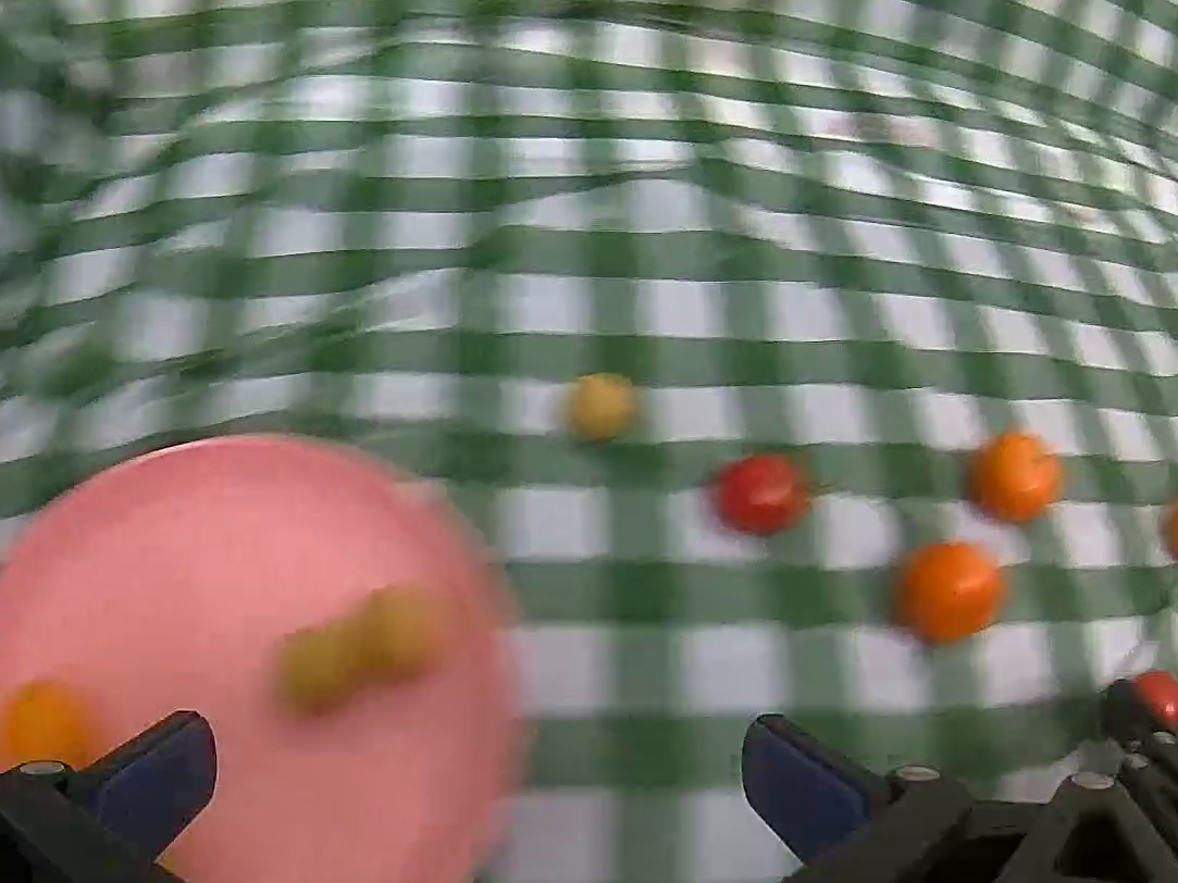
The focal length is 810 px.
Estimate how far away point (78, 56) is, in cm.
37.7
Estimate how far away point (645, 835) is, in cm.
24.1
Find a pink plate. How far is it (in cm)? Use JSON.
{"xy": [245, 560], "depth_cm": 28.5}
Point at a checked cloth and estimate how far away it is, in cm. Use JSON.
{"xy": [615, 125], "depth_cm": 42.5}
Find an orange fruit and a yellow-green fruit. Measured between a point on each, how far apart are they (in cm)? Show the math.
Orange fruit: at (40, 725), depth ≈ 22.7 cm
Yellow-green fruit: at (600, 405), depth ≈ 31.7 cm
Gap in the image plane ≈ 22.0 cm
Depth gap = 31.7 − 22.7 = 9.0 cm
Straight-line distance = √(gap in the image plane² + depth gap²) = √(22.0² + 9.0²) = 23.8 cm
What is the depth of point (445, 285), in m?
0.36
